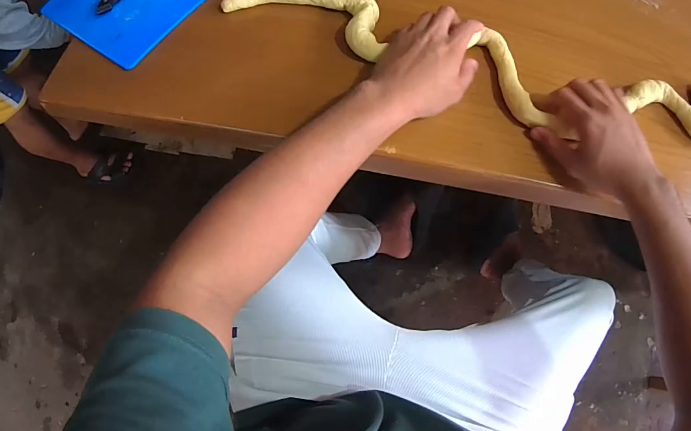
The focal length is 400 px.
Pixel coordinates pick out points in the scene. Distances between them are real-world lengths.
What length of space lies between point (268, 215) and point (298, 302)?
0.974 feet

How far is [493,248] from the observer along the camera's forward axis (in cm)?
108.2

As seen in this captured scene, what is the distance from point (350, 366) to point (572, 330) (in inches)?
13.59

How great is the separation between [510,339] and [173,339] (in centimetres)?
48.1

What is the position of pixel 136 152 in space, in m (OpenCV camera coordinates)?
(-0.768, -0.213, 1.314)

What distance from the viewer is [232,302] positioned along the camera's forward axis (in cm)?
30.1

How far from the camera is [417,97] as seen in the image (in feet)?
1.223

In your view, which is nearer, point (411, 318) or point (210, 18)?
point (210, 18)

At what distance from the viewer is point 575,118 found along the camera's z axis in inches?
14.00

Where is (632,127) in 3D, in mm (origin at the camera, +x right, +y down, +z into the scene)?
(295, -87, 330)

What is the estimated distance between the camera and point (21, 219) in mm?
1228

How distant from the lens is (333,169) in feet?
1.135

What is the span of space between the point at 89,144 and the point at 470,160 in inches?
57.39

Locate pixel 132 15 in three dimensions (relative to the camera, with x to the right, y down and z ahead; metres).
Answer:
(-0.319, -0.279, 0.470)

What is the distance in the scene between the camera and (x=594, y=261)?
115.6 centimetres

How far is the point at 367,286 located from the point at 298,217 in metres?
0.874

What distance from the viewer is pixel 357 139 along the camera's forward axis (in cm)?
35.5

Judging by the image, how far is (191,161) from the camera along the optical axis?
132.7 cm

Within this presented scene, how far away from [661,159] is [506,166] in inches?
9.94
